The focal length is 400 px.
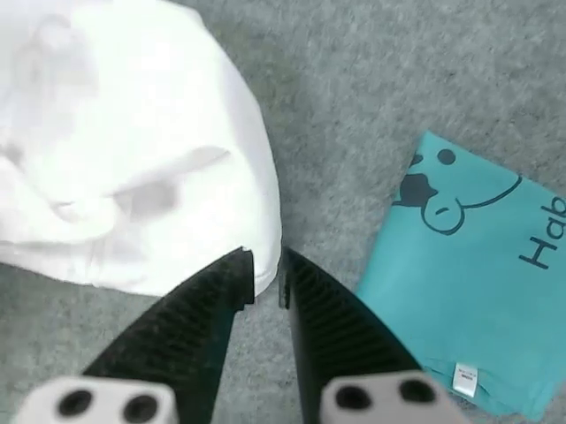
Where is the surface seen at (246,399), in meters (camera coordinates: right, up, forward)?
(-0.022, -0.134, 0.281)

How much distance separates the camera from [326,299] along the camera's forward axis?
11.0 cm

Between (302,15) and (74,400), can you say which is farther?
(302,15)

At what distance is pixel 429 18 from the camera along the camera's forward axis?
24.2cm

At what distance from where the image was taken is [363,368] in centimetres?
8.5

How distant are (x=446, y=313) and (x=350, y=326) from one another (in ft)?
0.589

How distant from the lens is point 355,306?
10.6 cm

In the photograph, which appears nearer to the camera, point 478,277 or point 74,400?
point 74,400

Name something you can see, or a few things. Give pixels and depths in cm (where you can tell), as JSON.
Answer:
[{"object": "folded teal shirt", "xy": [469, 265], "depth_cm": 24.7}, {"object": "white shirt", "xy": [115, 132]}]

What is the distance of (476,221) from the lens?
0.806 feet

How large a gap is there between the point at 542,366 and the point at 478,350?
0.047 metres

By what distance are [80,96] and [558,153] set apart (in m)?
0.290

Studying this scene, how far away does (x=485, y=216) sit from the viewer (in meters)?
0.246

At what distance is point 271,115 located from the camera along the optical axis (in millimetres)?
244

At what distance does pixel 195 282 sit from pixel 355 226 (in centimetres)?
16.6

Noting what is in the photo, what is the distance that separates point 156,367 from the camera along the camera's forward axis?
0.276ft

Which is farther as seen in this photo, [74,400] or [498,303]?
[498,303]

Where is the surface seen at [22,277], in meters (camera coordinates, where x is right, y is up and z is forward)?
(-0.158, -0.044, 0.249)
